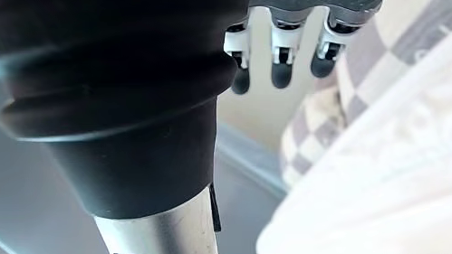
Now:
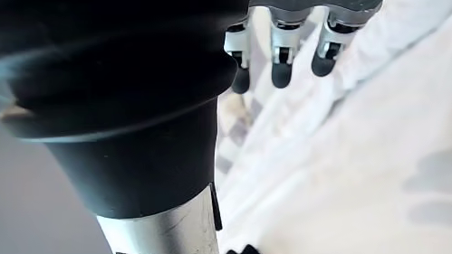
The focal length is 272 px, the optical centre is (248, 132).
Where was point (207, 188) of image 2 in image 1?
on the gripper
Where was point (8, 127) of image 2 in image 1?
on the gripper
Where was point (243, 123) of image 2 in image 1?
[338, 122]
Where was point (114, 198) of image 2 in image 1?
on the gripper
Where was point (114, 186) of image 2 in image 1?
on the gripper
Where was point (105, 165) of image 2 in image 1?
on the gripper
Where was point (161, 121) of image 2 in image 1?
on the gripper
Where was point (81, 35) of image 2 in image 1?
on the gripper
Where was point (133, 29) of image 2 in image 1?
on the gripper
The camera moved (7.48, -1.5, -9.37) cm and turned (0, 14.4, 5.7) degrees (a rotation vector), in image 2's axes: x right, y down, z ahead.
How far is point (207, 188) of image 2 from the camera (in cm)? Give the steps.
Same point in image 1: it moves with the camera, so can't triangulate
Estimated depth ≈ 7.2 cm
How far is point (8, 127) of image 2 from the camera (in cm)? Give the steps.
Same point in image 1: it moves with the camera, so can't triangulate
Estimated depth ≈ 5.1 cm
